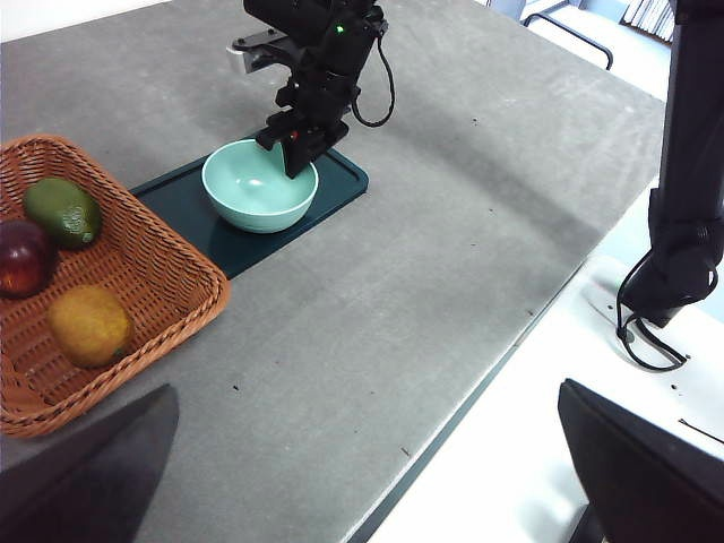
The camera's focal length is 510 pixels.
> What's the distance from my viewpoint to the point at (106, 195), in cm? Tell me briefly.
The depth of the point at (106, 195) is 49.6cm.
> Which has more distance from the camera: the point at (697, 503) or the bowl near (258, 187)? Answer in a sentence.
Between the bowl near (258, 187) and the point at (697, 503), the object deeper in the scene is the bowl near (258, 187).
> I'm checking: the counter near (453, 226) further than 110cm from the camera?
no
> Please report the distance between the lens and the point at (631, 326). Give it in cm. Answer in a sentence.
The z-distance from the camera to the point at (631, 326) is 57.0cm.
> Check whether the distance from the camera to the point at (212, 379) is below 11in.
no
